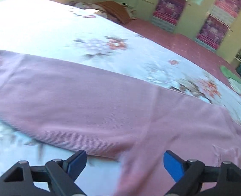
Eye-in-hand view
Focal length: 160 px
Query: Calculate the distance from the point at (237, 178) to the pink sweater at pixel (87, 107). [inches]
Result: ~8 in
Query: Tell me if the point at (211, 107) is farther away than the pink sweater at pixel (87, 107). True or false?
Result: true
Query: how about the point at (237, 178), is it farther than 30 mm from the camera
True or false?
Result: true
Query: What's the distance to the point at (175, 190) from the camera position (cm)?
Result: ~6 cm
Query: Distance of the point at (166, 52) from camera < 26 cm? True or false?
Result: false
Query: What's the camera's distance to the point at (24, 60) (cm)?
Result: ~27 cm
